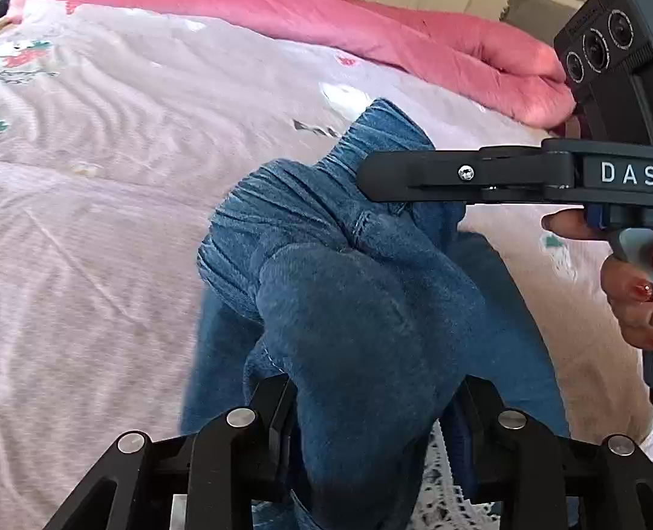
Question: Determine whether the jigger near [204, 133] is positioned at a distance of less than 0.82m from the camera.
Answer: No jigger in view, so I can't say.

Question: Can the camera see the bright pink duvet right now?
Answer: Yes

